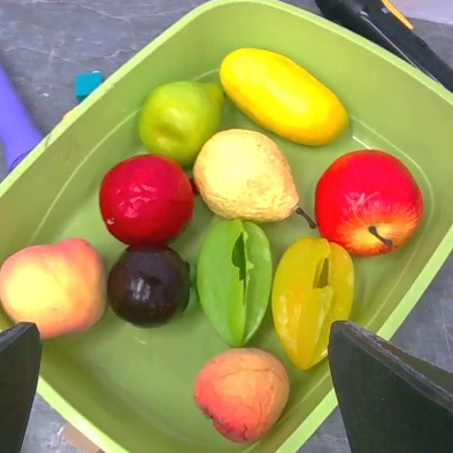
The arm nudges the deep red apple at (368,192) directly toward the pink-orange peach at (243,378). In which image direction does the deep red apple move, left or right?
left
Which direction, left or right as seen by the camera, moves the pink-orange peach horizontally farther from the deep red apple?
left
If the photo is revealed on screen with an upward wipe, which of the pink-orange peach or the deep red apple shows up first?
the pink-orange peach
